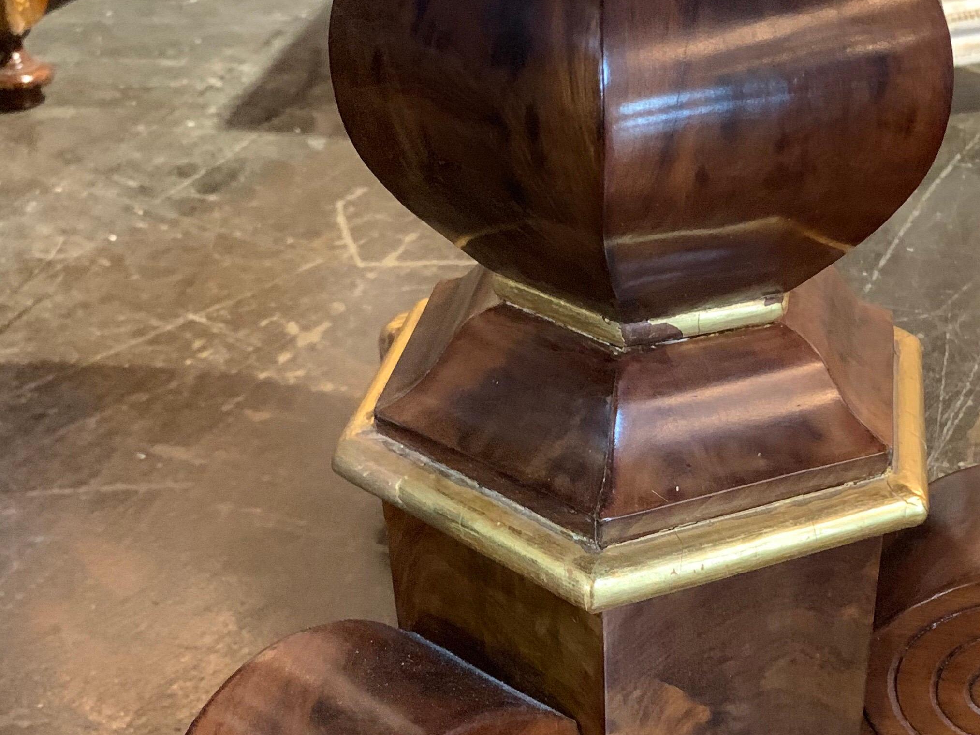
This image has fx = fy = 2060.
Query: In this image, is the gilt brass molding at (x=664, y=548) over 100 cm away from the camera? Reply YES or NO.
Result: NO
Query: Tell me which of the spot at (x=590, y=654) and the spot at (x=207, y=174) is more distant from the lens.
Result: spot at (x=207, y=174)
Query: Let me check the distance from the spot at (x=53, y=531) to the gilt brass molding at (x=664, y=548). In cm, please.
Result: 65.1
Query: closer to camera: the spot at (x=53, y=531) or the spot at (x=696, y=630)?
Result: spot at (x=696, y=630)
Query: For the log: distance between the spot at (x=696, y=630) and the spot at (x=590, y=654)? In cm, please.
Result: 4.1
